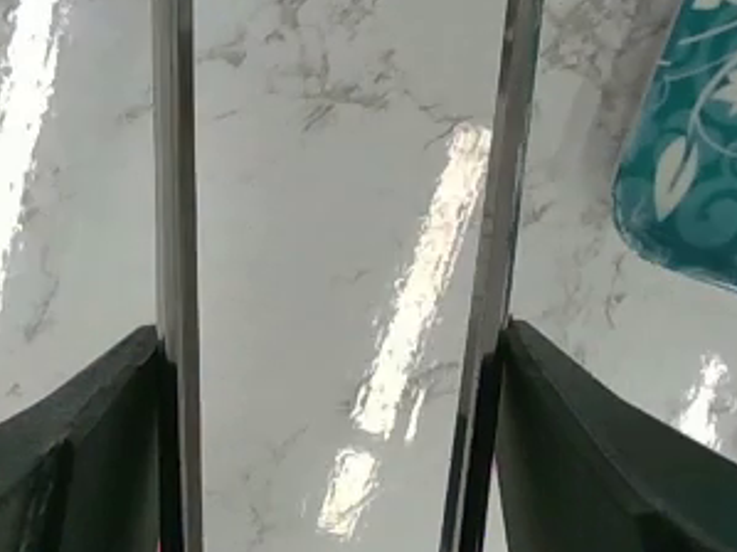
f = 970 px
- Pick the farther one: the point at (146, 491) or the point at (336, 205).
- the point at (336, 205)
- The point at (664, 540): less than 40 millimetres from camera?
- no
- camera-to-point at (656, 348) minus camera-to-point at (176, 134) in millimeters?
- 45 millimetres
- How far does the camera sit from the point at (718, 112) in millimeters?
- 290 millimetres
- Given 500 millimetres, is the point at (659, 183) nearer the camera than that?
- yes
